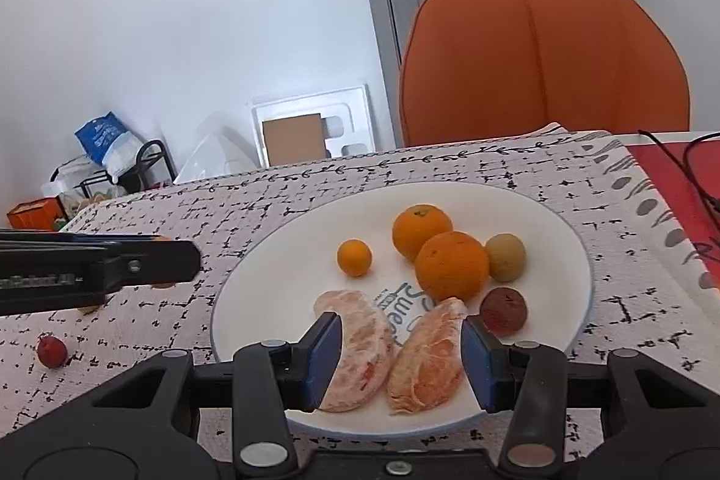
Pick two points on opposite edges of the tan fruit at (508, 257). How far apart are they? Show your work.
True size ~ 2.3 cm
Edge pixels: (488, 262), (526, 253)
Size in the image = sqrt((526 - 488)**2 + (262 - 253)**2) = 39 px
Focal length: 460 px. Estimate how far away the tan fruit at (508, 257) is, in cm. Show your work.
Depth = focal length * true size / size in the image = 460 * 2.3 / 39 = 27.1 cm
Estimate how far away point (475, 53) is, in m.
0.667
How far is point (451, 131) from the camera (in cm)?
66.3
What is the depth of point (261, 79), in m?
1.667
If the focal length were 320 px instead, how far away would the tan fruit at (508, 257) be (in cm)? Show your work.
Depth = focal length * true size / size in the image = 320 * 2.3 / 39 = 18.9 cm
